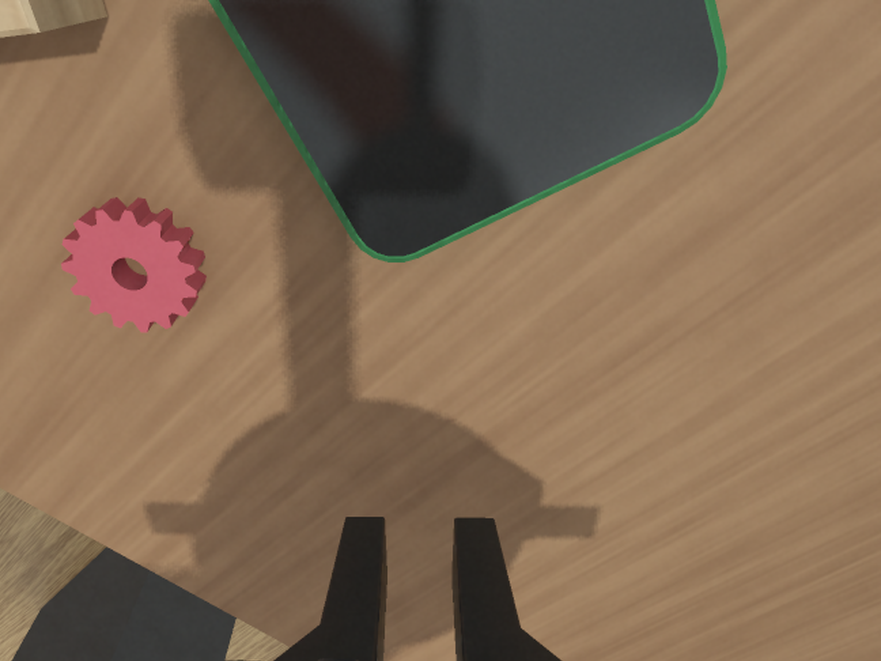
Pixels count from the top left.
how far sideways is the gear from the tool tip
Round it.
0.06 meters to the left
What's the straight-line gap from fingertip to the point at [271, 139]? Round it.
0.08 meters
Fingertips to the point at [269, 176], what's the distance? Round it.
0.08 meters
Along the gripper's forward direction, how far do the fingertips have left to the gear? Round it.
0.03 meters
